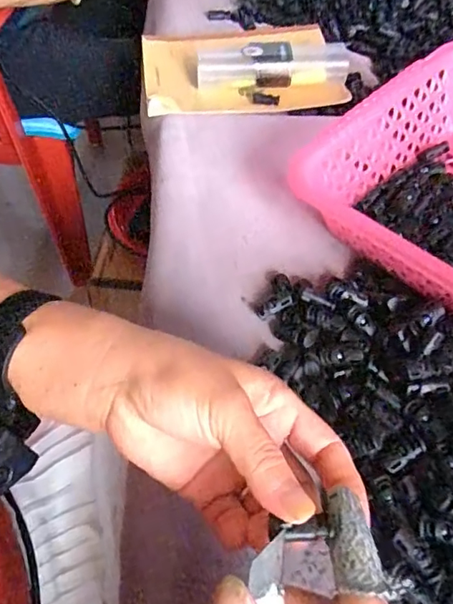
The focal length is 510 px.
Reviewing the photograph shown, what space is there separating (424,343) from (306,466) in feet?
0.405

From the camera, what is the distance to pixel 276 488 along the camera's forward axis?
0.732 feet

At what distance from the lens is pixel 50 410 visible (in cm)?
26.9

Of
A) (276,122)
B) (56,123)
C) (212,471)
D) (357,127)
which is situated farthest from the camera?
(56,123)

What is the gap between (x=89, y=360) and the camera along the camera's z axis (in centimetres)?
25.7

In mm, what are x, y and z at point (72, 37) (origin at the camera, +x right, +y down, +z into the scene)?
(-223, -383, 693)

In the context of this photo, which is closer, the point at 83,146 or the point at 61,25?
the point at 61,25

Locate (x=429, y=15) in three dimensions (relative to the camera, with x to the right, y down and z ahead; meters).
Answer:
(0.242, -0.347, 0.610)

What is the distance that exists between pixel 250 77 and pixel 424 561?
1.454 feet

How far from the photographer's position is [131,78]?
76.5cm

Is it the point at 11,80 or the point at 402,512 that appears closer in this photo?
the point at 402,512

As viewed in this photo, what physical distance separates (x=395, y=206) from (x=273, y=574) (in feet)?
0.950

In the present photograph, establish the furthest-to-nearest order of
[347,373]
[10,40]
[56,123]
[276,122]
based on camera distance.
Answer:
[56,123]
[10,40]
[276,122]
[347,373]

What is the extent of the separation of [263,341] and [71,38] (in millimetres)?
580

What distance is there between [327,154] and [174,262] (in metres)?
0.142

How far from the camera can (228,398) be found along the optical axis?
0.778 feet

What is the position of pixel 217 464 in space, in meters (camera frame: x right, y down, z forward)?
(-0.006, 0.083, 0.272)

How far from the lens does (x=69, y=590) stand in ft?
1.111

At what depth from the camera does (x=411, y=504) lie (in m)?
0.297

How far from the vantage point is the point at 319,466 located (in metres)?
0.266

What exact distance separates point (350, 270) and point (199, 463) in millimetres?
206

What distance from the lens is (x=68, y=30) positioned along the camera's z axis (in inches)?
26.86

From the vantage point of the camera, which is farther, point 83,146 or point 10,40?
point 83,146
